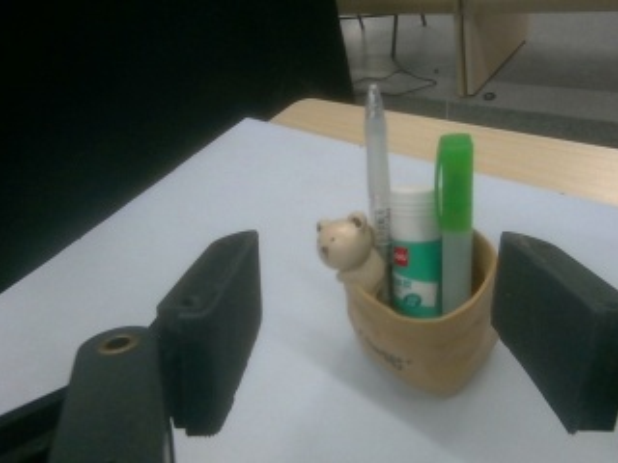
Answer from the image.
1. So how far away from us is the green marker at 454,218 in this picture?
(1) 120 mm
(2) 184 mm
(2) 184 mm
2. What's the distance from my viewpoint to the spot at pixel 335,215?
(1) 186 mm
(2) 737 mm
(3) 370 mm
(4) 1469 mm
(3) 370 mm
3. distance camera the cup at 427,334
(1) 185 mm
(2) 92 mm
(1) 185 mm
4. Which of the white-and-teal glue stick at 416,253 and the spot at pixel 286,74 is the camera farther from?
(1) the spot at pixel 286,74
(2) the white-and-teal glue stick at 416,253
(1) the spot at pixel 286,74
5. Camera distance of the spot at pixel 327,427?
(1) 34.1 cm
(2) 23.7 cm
(2) 23.7 cm
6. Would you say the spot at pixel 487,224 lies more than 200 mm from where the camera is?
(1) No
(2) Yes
(2) Yes
